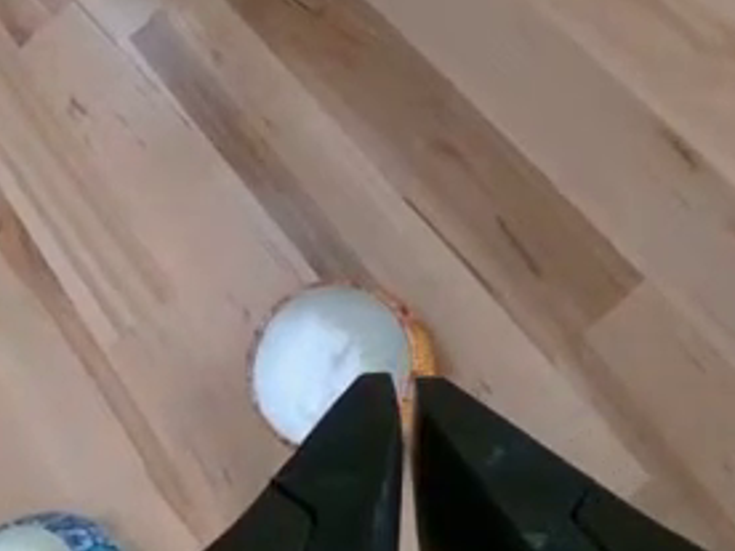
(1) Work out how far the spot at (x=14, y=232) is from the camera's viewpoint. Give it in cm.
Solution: 37.3 centimeters.
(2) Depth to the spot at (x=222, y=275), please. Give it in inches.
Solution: 13.5 inches.
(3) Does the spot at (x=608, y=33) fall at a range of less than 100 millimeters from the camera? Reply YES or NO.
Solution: NO.
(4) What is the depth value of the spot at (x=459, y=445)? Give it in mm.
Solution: 83 millimeters.
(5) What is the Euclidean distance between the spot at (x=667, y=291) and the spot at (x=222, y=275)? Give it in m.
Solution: 0.166 meters.
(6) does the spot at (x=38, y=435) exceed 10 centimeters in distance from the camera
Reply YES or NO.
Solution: YES.
